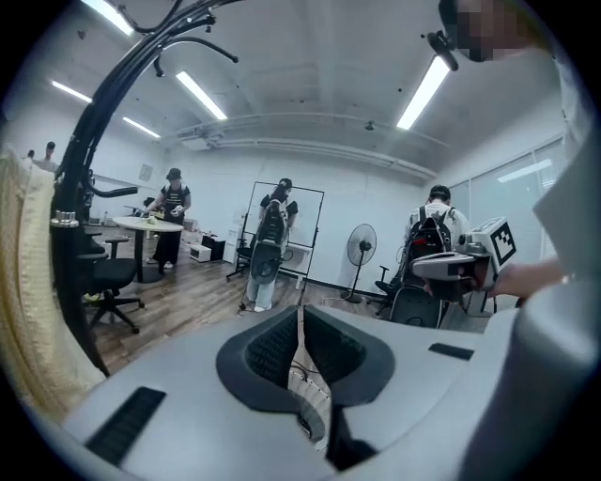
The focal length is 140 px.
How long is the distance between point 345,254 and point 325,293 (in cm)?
89.7

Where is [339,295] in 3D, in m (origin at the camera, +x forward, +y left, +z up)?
(2.539, -0.782, -1.084)

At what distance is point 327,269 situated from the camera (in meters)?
2.89

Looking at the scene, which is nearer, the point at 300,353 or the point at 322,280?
the point at 300,353

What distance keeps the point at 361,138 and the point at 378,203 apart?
1490 mm

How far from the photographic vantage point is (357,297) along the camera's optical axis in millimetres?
2524

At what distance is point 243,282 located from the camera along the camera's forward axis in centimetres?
222.9

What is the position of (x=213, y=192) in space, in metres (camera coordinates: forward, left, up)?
(3.351, 2.245, 1.235)

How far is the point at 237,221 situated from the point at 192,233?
1.21 m

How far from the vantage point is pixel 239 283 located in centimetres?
215.6

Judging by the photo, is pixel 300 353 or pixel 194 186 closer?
pixel 300 353

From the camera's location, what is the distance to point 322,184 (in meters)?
2.96

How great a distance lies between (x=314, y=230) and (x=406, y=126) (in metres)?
2.11

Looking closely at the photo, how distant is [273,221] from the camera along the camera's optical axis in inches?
58.22

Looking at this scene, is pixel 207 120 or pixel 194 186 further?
pixel 194 186

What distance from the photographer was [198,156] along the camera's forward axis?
353.9 centimetres

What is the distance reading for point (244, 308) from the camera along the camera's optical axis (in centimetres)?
149.5

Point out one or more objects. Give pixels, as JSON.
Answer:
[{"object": "cream garment", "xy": [28, 283]}, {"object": "coat rack", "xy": [84, 189]}]
